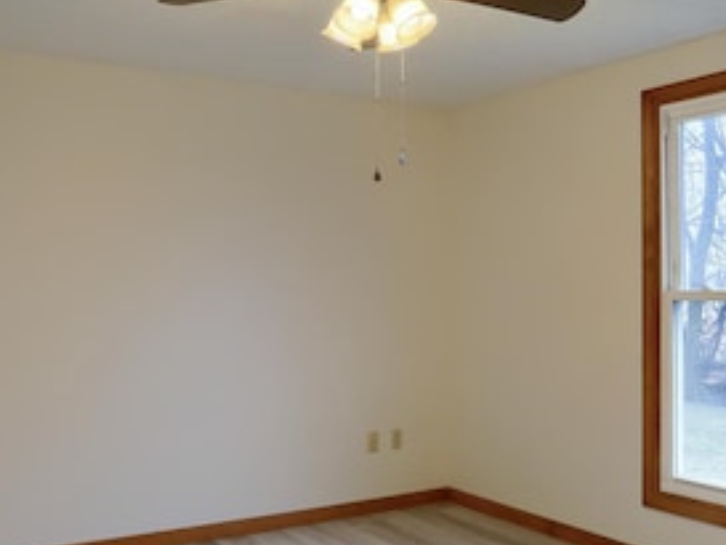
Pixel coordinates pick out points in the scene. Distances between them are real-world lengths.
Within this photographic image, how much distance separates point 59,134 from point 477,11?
2.03 m

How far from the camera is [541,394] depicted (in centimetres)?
456

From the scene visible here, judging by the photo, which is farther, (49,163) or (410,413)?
(410,413)

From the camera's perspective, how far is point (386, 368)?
5032 mm

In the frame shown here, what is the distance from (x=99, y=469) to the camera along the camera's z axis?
13.7 feet

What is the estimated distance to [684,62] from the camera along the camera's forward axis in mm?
3767

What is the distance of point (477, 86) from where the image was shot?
182 inches

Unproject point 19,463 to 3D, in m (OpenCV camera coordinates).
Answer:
(-1.56, 0.88, 4.00)

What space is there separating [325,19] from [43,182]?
1.58 m

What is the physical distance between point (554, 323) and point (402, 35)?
2.42 m

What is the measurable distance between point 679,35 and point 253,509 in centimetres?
309

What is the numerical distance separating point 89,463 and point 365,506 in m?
1.57

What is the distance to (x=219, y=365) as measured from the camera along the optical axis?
4.50 m

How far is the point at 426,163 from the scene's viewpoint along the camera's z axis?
5167 millimetres

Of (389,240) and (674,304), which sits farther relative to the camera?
(389,240)

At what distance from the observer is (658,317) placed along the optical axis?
153 inches

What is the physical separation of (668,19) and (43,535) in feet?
11.6

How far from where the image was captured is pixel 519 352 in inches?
185

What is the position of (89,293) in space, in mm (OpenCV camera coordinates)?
(-1292, 105, 4162)

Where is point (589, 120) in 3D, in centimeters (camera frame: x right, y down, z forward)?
(112, -74, 426)
